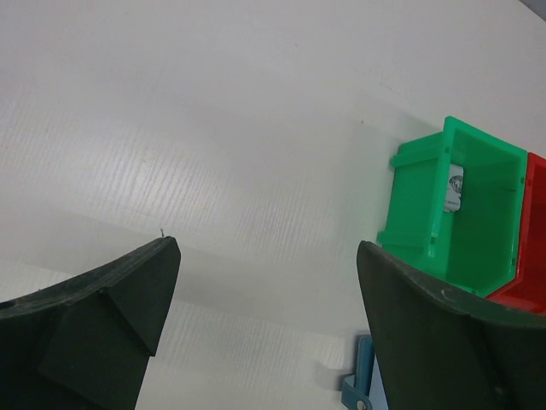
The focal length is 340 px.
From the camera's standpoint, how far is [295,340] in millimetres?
335

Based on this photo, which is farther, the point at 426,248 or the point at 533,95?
the point at 533,95

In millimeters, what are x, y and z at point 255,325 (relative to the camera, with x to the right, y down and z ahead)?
(-20, 112, 321)

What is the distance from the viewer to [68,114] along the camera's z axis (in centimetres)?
27.6

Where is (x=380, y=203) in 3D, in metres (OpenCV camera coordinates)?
(0.119, -0.005, 0.380)

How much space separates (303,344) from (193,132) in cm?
23.5

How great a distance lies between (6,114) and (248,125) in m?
0.199

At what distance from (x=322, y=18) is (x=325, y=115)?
0.365 ft

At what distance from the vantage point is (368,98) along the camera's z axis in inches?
15.07

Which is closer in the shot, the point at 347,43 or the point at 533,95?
the point at 347,43

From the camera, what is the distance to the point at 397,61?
1.320ft

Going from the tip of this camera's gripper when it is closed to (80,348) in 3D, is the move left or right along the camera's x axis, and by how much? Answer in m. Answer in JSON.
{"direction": "left", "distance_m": 0.041}

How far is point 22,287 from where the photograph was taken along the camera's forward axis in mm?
258

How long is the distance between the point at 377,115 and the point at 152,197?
26.4cm

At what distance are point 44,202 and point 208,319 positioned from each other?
0.168 meters

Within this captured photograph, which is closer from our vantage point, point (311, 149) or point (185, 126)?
point (185, 126)

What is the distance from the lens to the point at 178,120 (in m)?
0.307

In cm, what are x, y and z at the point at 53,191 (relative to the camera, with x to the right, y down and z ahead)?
(-18.2, -1.3, 26.9)

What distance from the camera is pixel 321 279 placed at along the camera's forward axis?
349 mm

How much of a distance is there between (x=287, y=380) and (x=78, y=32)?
371mm

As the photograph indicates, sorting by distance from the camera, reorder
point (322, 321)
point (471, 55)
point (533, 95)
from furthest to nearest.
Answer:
1. point (533, 95)
2. point (471, 55)
3. point (322, 321)

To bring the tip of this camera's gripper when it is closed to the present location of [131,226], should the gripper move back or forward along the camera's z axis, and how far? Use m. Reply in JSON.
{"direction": "forward", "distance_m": 0.139}

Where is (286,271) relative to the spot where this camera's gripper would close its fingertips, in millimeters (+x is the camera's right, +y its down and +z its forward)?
(14, 47, 186)

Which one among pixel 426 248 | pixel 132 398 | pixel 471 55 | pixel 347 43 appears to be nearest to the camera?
pixel 132 398

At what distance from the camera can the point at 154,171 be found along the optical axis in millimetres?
297

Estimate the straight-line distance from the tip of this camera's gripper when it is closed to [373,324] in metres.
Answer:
0.055

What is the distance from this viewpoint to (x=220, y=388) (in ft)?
1.005
